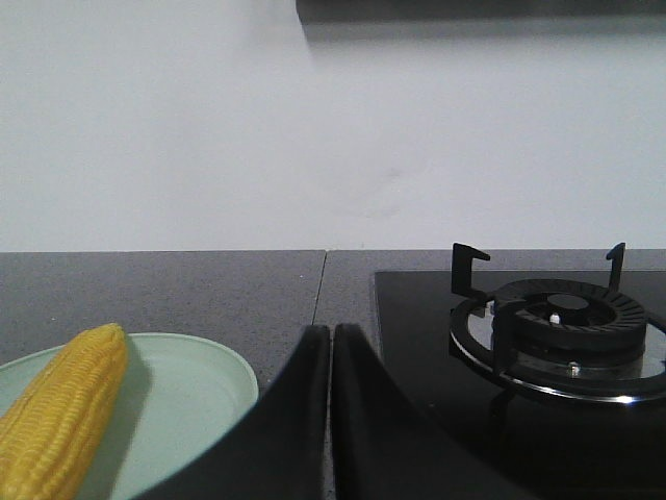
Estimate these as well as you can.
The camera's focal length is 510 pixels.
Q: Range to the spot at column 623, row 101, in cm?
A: 61.4
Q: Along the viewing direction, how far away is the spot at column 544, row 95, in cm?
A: 61.7
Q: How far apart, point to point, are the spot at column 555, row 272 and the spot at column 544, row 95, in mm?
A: 216
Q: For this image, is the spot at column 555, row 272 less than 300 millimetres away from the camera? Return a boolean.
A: false
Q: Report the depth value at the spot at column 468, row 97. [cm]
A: 62.2
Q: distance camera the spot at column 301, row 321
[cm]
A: 46.2
